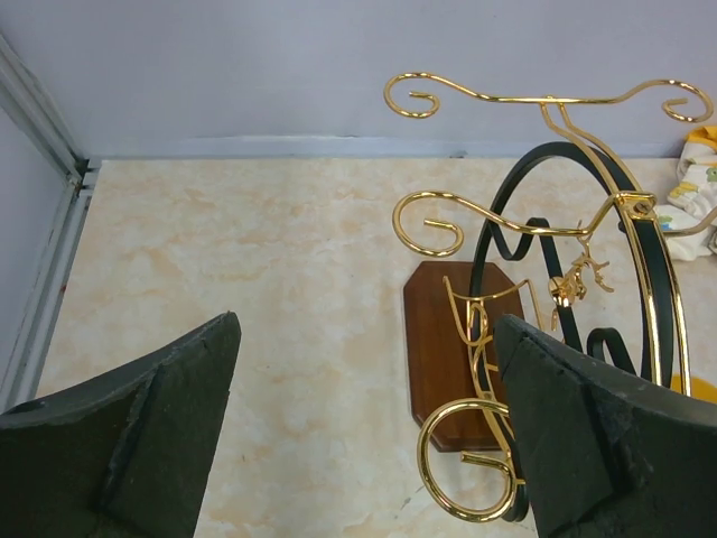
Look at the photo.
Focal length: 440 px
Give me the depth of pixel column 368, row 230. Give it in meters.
0.561 m

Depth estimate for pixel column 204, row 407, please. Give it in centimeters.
11.9 cm

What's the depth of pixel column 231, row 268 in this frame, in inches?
20.5 in

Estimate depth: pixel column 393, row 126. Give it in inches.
24.4 in

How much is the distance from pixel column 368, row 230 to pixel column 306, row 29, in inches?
9.5 in

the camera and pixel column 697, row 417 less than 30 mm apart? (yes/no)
no

